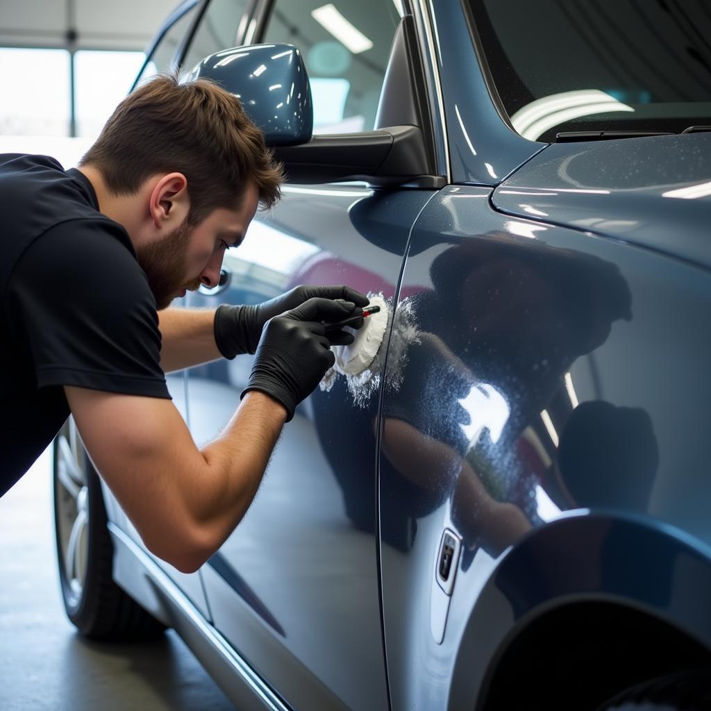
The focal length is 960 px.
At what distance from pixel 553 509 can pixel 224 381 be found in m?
0.88

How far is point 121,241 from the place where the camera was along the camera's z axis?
119cm

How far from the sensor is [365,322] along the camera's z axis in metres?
1.21

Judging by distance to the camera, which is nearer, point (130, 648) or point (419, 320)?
point (419, 320)

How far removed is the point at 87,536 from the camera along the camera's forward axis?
2.44 m

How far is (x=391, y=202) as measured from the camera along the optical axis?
128 cm

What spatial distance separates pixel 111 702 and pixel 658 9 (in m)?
1.87

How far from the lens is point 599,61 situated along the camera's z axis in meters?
1.30

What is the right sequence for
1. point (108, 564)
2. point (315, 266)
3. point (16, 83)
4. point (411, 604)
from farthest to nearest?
1. point (16, 83)
2. point (108, 564)
3. point (315, 266)
4. point (411, 604)

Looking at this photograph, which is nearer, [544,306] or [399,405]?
[544,306]

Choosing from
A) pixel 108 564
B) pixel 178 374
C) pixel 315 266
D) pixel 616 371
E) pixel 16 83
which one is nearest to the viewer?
pixel 616 371

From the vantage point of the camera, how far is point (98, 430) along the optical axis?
3.65 ft

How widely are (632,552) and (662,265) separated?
24 centimetres

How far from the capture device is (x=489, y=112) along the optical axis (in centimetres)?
123

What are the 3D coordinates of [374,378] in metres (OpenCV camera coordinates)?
(0.02, 0.03, 1.14)

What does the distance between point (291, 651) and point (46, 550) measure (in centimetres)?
223

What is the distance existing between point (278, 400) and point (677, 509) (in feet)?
2.18

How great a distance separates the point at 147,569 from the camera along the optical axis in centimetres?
203

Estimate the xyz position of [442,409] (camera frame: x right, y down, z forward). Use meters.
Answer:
(0.09, 0.06, 0.99)

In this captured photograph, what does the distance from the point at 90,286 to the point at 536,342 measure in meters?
0.52

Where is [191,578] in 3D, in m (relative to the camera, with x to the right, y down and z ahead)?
(-0.31, 0.42, 1.81)

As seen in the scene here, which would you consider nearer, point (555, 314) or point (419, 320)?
point (555, 314)

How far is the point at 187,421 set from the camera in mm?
1759
